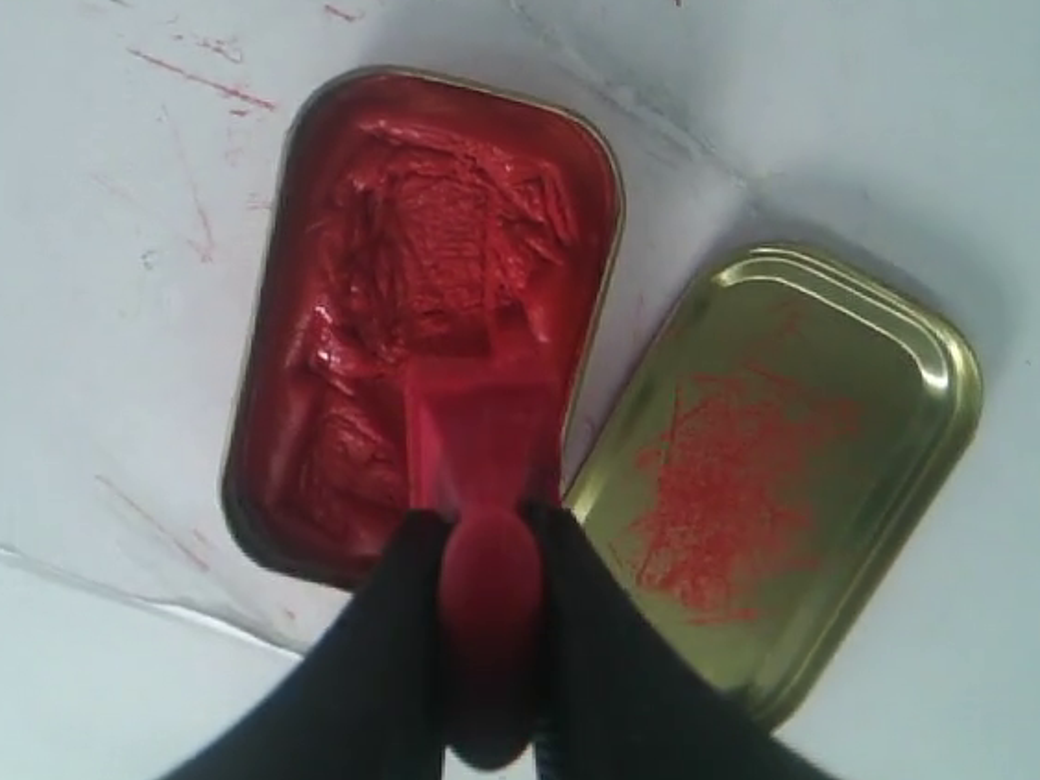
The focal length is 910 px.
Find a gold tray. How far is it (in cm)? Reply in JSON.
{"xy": [778, 444], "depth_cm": 24.6}
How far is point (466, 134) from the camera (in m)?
0.223
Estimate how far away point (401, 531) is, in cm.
10.8
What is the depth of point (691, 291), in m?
0.237
